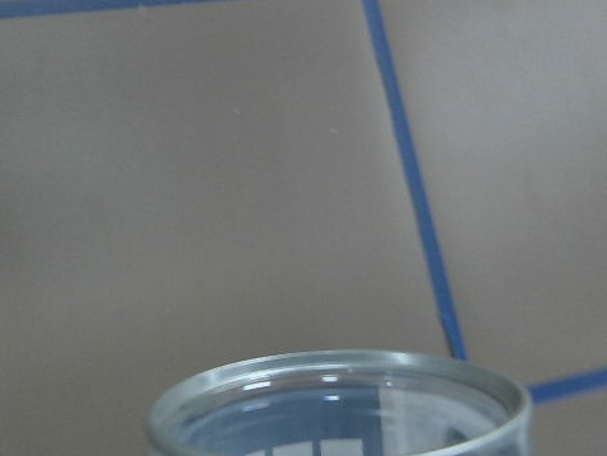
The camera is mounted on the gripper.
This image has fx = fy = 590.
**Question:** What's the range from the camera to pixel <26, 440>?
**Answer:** The camera is 26.1 centimeters from pixel <26, 440>.

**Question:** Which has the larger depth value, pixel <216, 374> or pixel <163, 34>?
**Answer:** My answer is pixel <163, 34>.

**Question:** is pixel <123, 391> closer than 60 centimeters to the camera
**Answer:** Yep.

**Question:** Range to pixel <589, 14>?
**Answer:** Roughly 37.8 centimeters from the viewpoint.

